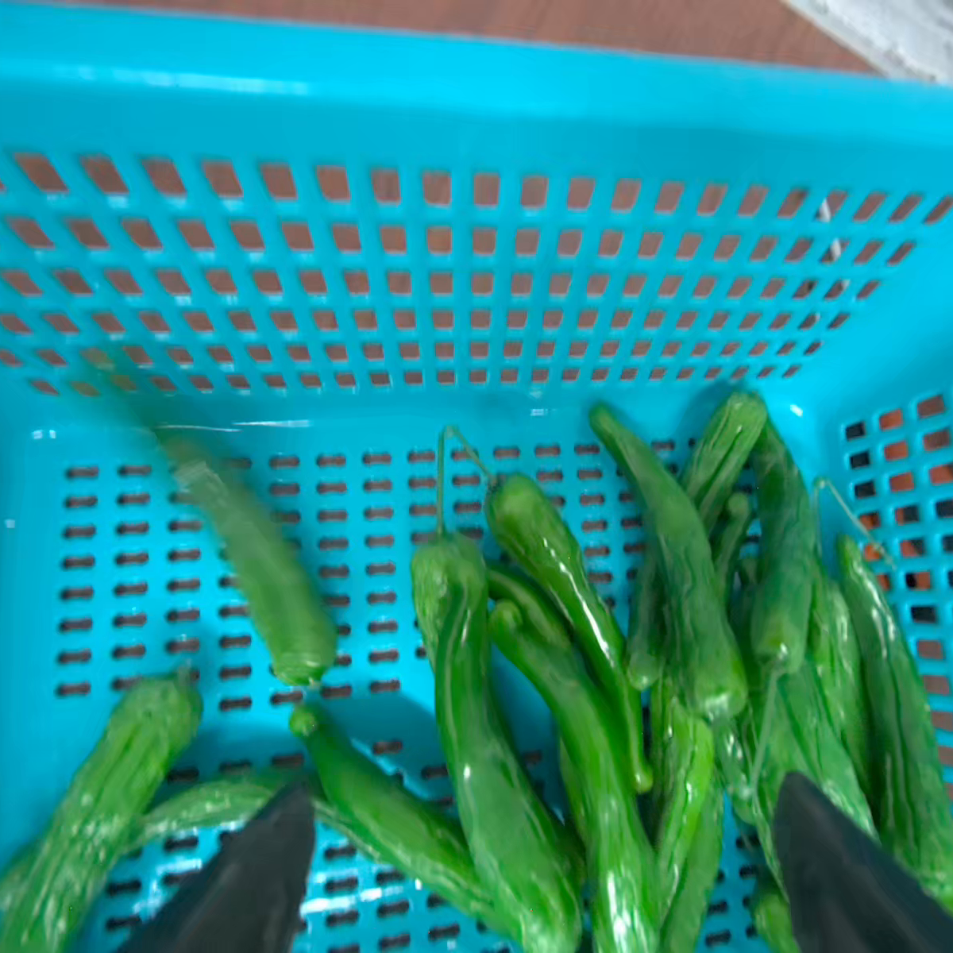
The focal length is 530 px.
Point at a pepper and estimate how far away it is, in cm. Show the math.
Location: (913, 812)
Edges: (869, 733), (930, 719)
Apparent size = sqrt((930 - 869)^2 + (733 - 719)^2) = 63 px
Physical size: about 1.9 cm
Depth = focal length * physical size / apparent size = 530 * 1.9 / 63 = 16.0 cm
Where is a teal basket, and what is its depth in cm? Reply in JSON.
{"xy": [379, 240], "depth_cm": 12.5}
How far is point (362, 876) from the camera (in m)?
0.168
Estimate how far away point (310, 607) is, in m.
0.163
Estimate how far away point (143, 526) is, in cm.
17.5
